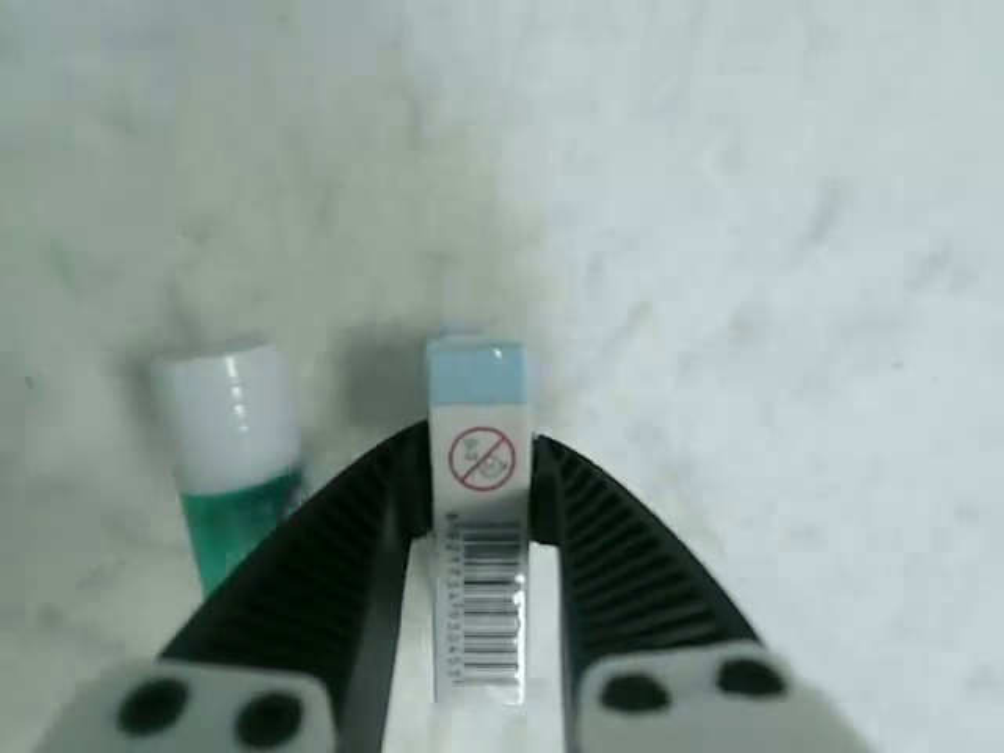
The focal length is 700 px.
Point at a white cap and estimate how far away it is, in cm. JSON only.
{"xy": [237, 455], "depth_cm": 14.2}
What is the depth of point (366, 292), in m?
0.155
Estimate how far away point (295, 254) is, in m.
0.153
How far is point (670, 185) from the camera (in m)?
0.160
